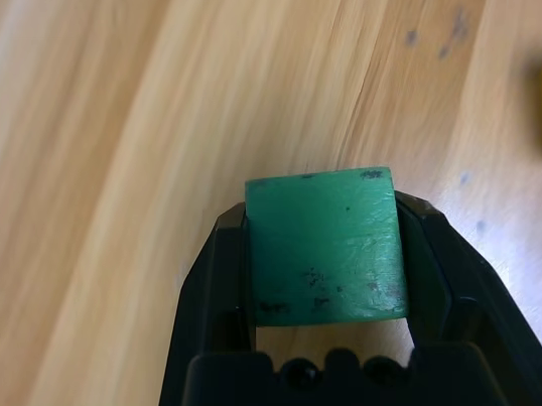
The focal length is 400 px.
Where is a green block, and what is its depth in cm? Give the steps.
Pixel: (323, 229)
Edges: (318, 174), (332, 321)
Size in pixels = sqrt((332 - 318)^2 + (321 - 174)^2) = 148 px
True size: about 3.9 cm
Depth = focal length * true size / size in pixels = 400 * 3.9 / 148 = 10.5 cm
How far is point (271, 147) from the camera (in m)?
0.175
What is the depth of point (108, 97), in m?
0.197
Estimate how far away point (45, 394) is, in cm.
17.3
